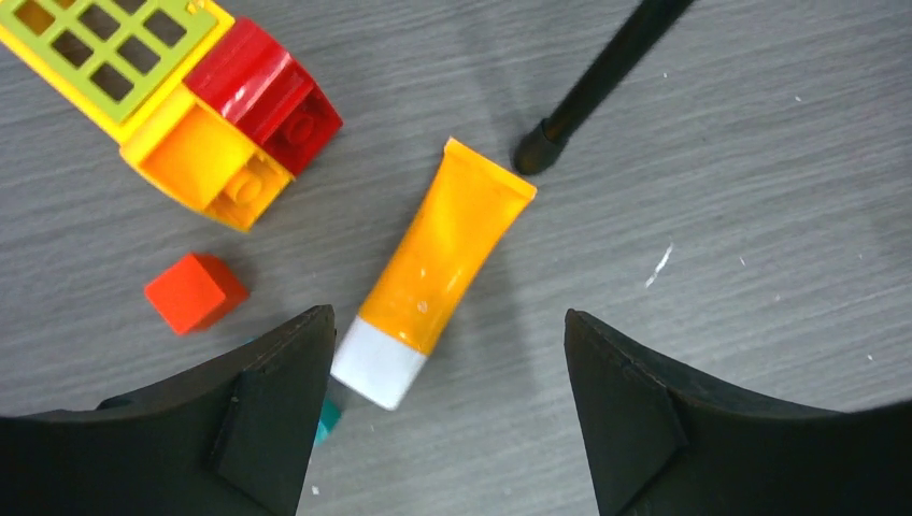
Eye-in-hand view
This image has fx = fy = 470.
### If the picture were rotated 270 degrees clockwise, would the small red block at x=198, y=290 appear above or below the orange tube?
below

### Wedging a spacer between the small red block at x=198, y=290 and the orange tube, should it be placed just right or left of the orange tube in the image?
left

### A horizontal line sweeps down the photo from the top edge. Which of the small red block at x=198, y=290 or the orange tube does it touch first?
the orange tube

